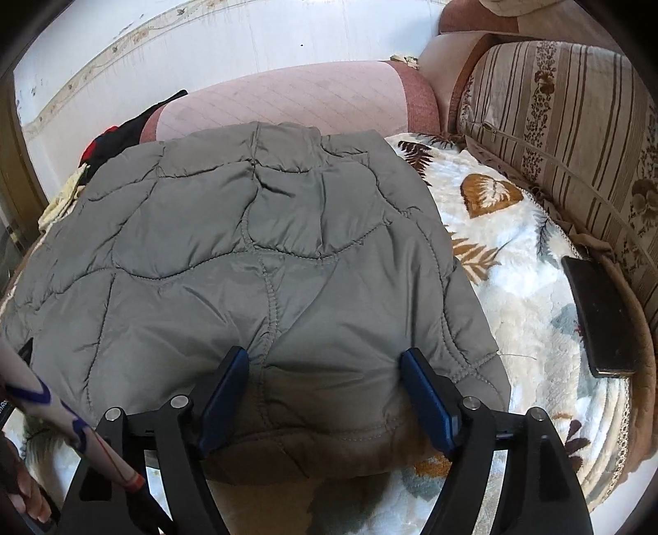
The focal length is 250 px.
Let me know the depth of point <387, 312>. -> 4.5 inches
Tell me whether point <216, 436> is closer to the camera than point <475, 288>. (yes/no) -> Yes
Give me the depth of point <267, 198>. -> 6.0 inches
Need depth of point <448, 95> from the camera. -> 17.9 inches
Point <517, 393> — depth? -> 4.9 inches
